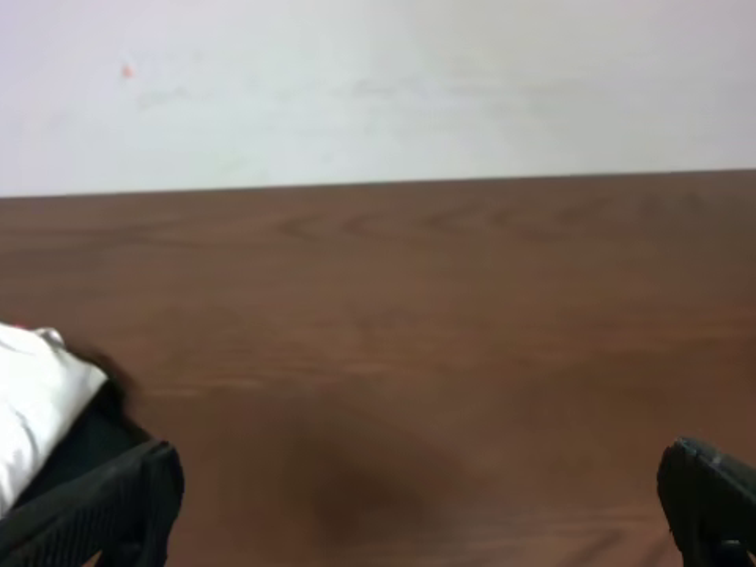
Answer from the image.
How far ahead of the fingertips is the white fabric at (3, 388), measured along the gripper's pointing direction? In centimeters, please.
=> 21.2 centimetres.
Tell me which way, left or right, the TCP should go for the white fabric at (3, 388).
=> Left.
